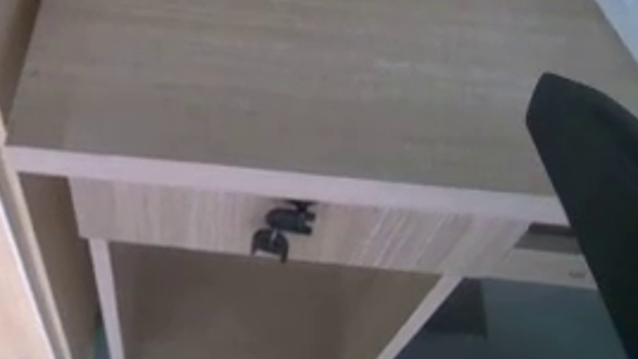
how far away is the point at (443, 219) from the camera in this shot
52.4 centimetres
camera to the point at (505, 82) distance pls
50.3 centimetres
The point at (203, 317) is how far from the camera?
100.7 centimetres
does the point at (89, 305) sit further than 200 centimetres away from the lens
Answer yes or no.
no
